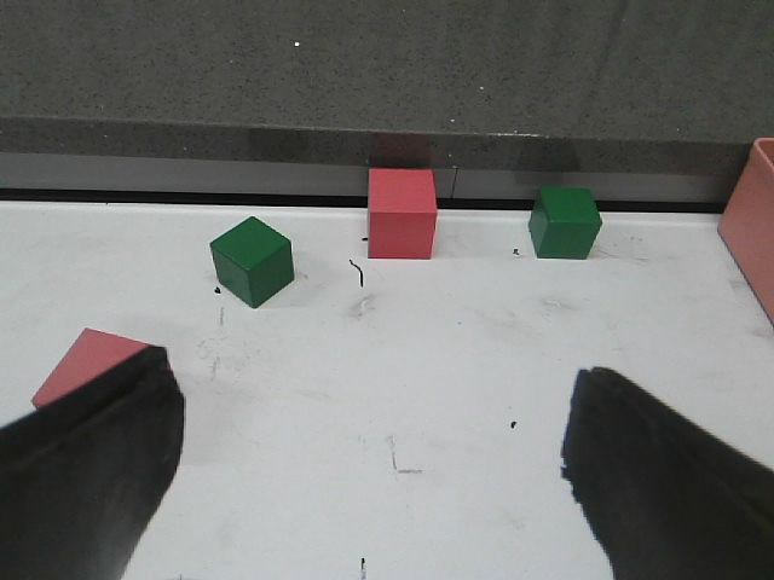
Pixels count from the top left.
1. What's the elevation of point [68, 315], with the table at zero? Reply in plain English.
It's 0.0 cm up.
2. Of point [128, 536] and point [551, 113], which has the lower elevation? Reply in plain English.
Point [551, 113] is lower.
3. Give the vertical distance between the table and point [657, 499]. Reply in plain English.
It's 32.2 cm up.
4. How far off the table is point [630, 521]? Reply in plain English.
Its height is 31.4 cm.
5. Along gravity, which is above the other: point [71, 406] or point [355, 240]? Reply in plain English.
It's point [71, 406].
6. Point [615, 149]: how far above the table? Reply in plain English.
It's 8.2 cm up.
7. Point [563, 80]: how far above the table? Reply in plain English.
Its height is 9.5 cm.
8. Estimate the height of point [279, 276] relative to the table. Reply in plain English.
Its height is 1.7 cm.
